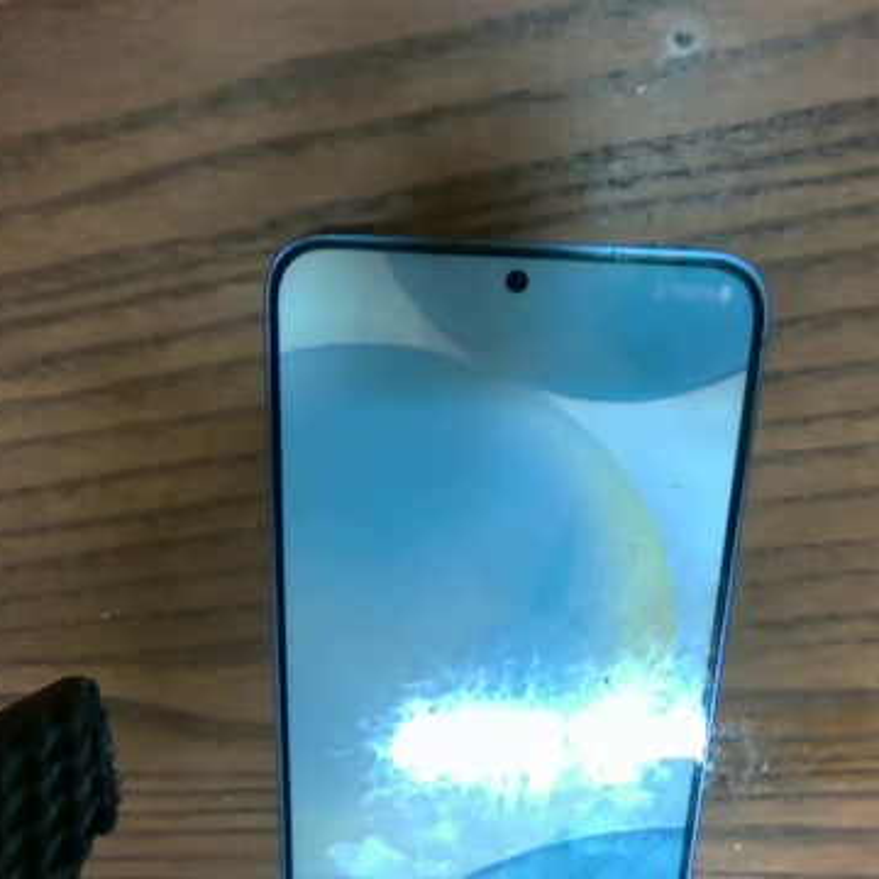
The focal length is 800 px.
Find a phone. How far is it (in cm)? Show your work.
Pixel: (516, 379)
Endpoints: (274, 556), (736, 556)
Apparent size = 736 − 274 = 462 px
Physical size ≈ 7.6 cm
Distance from the camera = focal length × physical size / apparent size = 800 × 7.6 / 462 = 13.2 cm
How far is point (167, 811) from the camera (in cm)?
15.2
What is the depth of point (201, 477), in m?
0.14
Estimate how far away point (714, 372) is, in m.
0.12
